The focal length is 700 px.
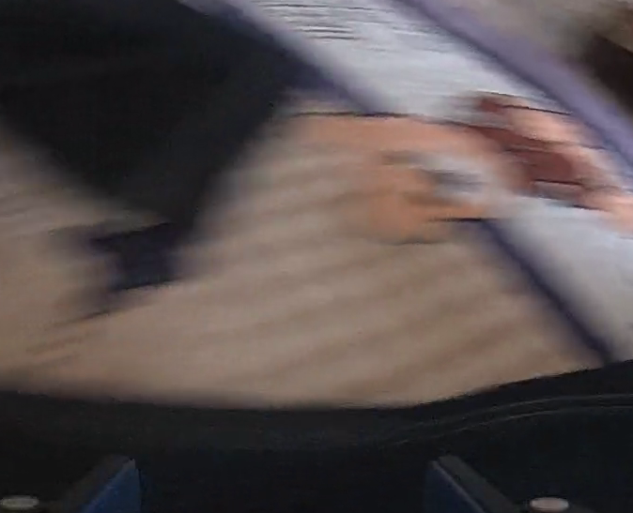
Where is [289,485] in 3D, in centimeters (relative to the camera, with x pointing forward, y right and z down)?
(22.2, -0.8, 7.5)

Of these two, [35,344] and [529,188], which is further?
[529,188]

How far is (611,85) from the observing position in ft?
1.607

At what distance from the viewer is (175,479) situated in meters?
0.214

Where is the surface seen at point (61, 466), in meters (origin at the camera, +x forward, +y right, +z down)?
(0.207, -0.081, 0.067)

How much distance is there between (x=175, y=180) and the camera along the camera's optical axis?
0.343 metres

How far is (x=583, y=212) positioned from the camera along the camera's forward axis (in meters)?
0.416

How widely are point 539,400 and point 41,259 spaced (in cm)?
22.0

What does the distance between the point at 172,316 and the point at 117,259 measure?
4.1cm

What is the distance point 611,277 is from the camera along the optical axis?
371mm

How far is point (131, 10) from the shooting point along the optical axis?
0.384m

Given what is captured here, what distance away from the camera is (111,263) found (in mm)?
299

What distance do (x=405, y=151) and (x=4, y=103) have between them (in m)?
0.232

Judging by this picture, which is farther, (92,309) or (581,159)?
(581,159)

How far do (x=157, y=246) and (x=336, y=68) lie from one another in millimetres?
251

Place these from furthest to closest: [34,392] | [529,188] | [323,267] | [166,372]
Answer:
[529,188] → [323,267] → [166,372] → [34,392]

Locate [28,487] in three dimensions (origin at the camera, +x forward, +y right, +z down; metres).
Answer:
(0.197, -0.089, 0.071)

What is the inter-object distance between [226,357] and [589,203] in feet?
0.887

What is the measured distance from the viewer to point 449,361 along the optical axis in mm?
298

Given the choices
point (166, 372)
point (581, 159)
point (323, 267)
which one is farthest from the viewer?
point (581, 159)

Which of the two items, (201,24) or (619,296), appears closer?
(619,296)

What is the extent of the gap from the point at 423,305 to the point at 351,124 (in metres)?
0.155

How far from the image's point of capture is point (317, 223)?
350mm
